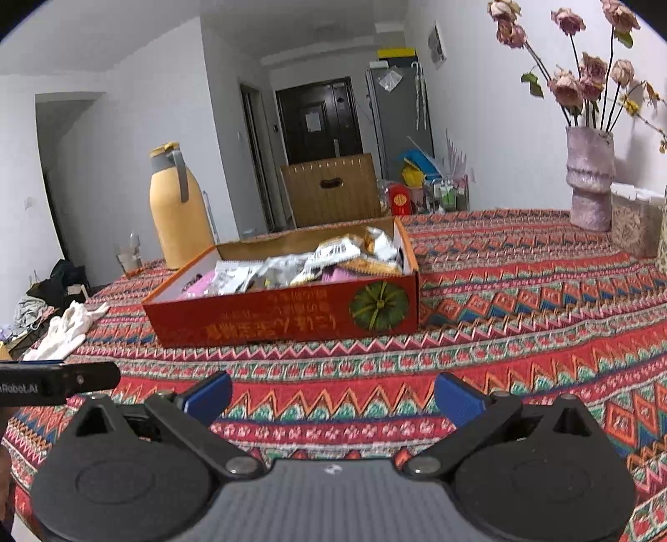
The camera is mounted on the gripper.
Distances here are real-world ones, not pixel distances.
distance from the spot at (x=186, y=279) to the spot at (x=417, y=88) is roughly 3.05 meters
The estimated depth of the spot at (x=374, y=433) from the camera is 0.21 meters.
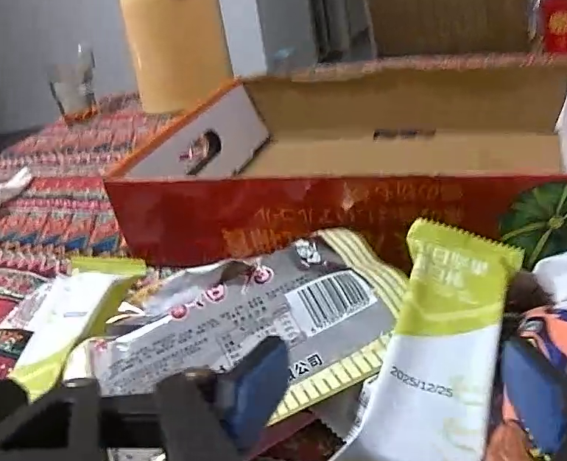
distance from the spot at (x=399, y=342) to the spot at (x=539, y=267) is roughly 0.08 meters
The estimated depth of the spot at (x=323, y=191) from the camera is 0.30 meters.
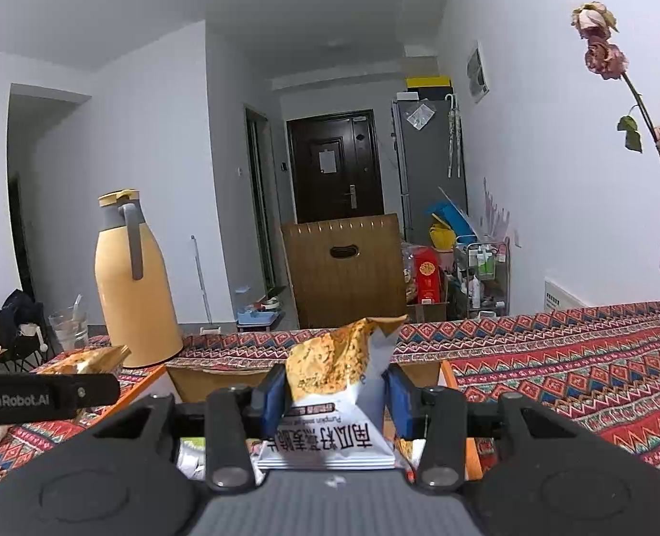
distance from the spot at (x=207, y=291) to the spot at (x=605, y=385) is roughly 2.87 meters
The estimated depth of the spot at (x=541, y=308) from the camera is 1.40 meters.
